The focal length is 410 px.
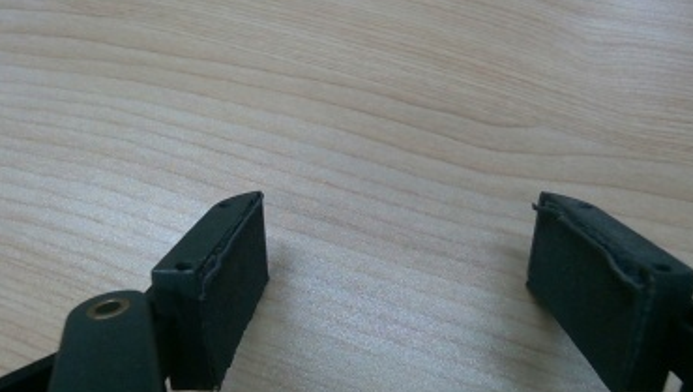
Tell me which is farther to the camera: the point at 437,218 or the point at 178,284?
the point at 437,218

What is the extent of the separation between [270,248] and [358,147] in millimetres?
40

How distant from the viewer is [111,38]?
0.15 m

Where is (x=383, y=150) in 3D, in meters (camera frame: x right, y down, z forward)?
(0.011, -0.014, 0.124)

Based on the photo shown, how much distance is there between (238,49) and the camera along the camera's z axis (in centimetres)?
14.8

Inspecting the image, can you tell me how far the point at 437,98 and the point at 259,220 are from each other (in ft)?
0.25

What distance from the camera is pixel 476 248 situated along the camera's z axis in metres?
0.11

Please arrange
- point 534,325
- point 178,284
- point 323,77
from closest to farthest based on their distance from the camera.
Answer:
point 178,284 < point 534,325 < point 323,77

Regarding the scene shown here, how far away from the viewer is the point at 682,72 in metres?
0.13

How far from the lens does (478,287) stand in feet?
0.34

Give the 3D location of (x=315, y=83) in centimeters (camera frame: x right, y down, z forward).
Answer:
(-1.0, -3.8, 13.8)

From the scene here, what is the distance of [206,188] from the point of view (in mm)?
120

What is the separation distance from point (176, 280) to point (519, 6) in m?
0.16

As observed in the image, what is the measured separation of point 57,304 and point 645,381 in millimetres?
128

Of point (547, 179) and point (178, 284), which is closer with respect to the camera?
point (178, 284)

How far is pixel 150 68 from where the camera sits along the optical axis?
5.69 inches

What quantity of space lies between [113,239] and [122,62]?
6.9cm

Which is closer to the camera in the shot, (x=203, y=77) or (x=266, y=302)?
(x=266, y=302)

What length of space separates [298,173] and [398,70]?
0.05 m

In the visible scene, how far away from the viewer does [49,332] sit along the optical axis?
0.10 m

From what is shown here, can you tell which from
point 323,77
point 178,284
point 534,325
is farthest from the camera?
point 323,77

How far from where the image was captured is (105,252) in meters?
0.11

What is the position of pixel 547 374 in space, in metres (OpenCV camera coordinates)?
(0.047, 0.042, 0.093)
